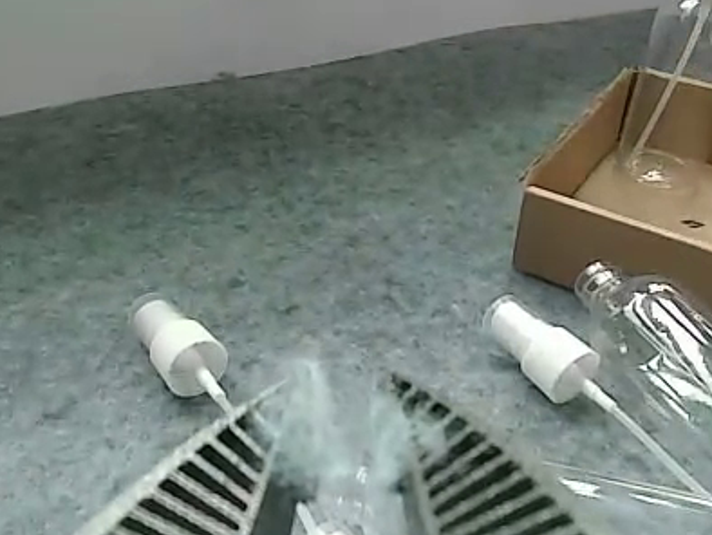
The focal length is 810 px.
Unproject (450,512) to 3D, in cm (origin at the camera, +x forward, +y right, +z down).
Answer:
(9.8, 1.1, 2.9)

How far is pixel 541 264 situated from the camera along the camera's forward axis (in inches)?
13.48

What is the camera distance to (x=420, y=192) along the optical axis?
0.402 metres

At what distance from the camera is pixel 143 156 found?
0.417 meters

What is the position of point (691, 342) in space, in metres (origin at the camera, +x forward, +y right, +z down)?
(0.293, 0.120, 0.027)

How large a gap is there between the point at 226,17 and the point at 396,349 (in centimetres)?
25.9

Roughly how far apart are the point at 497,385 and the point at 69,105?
0.297 meters

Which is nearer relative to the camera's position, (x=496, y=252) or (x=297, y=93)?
(x=496, y=252)

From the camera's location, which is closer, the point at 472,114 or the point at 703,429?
the point at 703,429

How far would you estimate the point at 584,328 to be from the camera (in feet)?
1.071

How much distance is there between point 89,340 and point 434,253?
0.489ft

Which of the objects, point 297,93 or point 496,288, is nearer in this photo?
point 496,288

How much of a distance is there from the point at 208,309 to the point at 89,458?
0.263 feet

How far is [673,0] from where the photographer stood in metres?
0.373

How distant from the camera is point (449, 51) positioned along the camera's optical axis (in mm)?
541

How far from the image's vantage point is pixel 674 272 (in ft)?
1.016

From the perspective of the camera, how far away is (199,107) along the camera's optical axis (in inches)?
18.16
